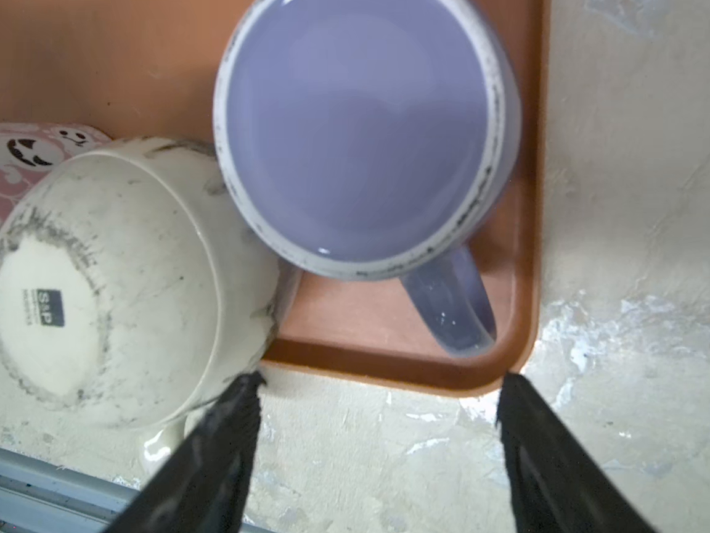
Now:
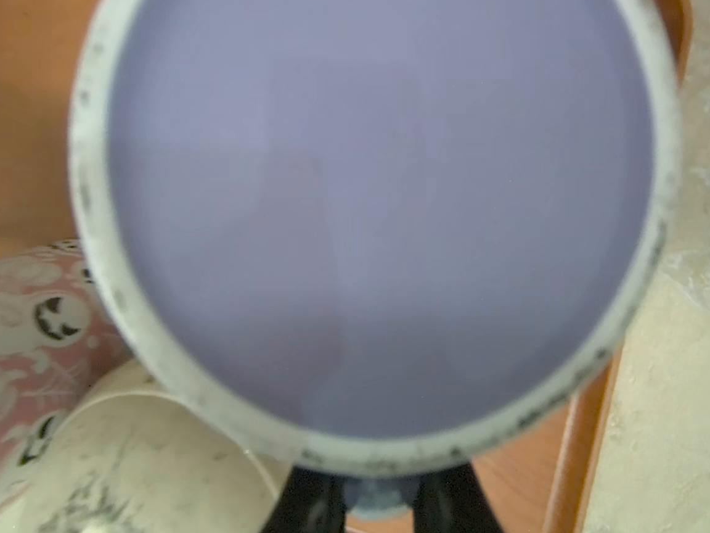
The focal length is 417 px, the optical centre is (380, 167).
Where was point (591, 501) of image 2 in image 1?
[559, 267]
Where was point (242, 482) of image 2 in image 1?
[152, 199]
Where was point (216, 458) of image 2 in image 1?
[129, 182]
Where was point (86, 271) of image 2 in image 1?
[63, 132]
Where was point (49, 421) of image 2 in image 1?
hidden
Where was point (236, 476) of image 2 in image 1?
[148, 195]
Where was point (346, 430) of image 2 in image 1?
moved
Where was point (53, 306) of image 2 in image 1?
[26, 144]
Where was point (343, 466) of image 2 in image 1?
moved
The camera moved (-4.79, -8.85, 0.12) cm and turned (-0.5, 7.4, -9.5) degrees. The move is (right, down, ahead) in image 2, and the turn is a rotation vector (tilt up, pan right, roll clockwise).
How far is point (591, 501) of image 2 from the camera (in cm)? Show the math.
In image 1: (559, 267)
Lens distortion: small, but non-square pixels can throw off triangulation
Estimated depth ≈ 18.0 cm
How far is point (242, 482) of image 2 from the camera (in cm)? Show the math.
In image 1: (152, 199)
Lens distortion: small, but non-square pixels can throw off triangulation
Estimated depth ≈ 11.8 cm
